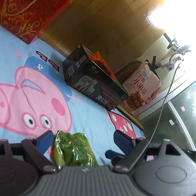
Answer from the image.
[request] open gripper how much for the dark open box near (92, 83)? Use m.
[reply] roughly 0.085 metres
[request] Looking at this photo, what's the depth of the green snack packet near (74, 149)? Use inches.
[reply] I'd estimate 6.0 inches.
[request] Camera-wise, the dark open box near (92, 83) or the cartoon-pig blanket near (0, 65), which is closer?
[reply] The cartoon-pig blanket is nearer the lens.
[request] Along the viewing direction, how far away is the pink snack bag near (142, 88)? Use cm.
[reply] It's about 53.5 centimetres away.
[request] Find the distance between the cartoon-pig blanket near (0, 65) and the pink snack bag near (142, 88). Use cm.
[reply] 56.2 centimetres
